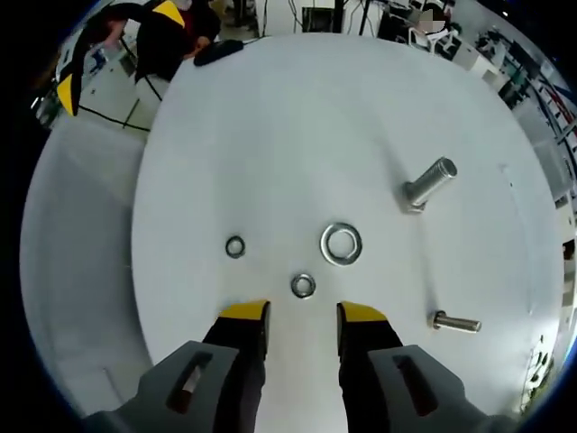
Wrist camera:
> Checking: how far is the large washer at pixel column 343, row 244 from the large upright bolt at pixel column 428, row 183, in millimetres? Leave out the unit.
86
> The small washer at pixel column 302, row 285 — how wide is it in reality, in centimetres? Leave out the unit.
1.9
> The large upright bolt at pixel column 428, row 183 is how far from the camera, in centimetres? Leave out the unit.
11.9
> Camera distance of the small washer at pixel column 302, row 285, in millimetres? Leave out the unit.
141
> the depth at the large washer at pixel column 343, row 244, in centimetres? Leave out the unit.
15.0
